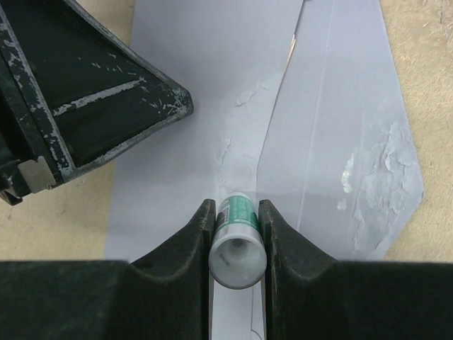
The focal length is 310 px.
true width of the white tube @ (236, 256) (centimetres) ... 1.7
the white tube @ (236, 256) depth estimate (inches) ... 4.2
